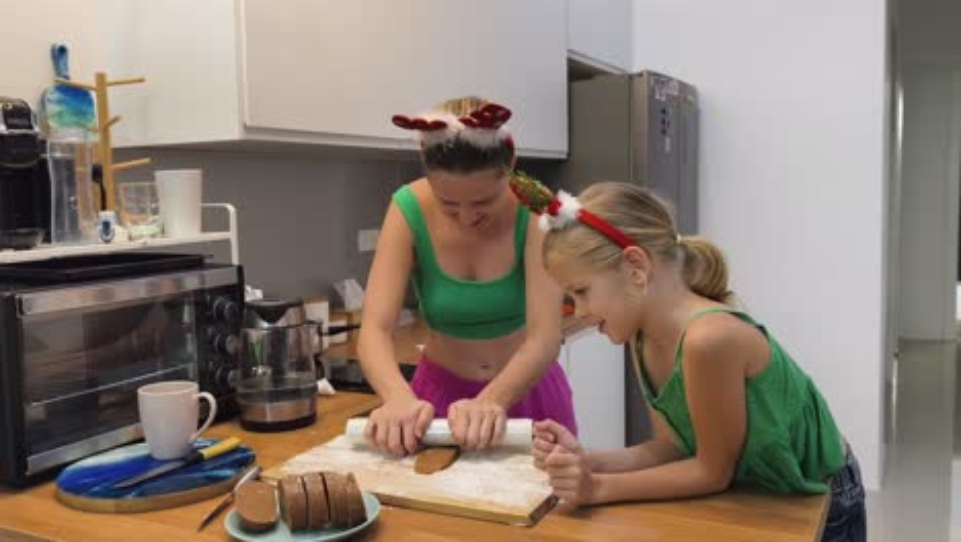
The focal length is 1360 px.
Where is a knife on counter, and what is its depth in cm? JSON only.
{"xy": [181, 462], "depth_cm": 192.1}
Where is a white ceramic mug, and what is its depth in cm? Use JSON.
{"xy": [173, 417], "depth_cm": 193.9}
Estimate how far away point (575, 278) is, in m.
1.85
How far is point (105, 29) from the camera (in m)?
2.52
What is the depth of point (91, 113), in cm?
242.2
